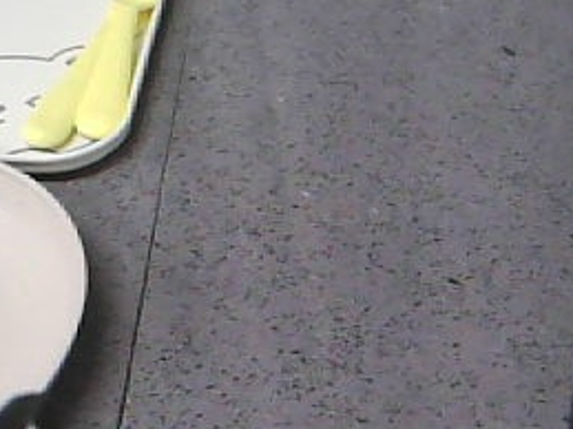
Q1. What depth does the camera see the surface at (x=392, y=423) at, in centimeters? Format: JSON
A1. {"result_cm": 38.0}

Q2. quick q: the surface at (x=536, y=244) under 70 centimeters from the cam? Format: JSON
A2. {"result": true}

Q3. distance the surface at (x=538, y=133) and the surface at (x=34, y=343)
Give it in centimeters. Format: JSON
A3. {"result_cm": 24.9}

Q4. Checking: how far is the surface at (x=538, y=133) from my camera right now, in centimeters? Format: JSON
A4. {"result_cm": 50.6}

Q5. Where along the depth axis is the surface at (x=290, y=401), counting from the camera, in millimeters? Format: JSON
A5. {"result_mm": 389}

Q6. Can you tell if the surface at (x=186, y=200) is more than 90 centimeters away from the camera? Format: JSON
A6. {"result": false}

